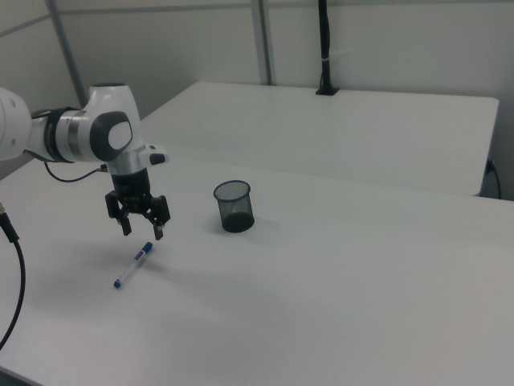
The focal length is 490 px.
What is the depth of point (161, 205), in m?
1.049
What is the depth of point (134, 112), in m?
0.977
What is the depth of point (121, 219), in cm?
110.2
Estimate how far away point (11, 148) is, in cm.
68.3
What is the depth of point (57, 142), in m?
0.890
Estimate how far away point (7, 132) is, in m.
0.662
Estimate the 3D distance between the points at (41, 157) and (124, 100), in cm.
18.9
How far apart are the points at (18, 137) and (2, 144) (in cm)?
2.6
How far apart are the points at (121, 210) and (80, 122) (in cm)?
26.2
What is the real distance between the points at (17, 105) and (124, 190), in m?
0.366
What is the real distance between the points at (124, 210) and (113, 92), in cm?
27.3
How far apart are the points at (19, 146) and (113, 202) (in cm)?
40.2
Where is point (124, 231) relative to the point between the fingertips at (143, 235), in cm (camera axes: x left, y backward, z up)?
4.3, -0.3, 0.9
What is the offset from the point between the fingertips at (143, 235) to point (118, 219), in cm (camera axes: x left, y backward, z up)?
5.3, 1.2, 3.7
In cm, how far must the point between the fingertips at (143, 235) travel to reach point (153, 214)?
6.8
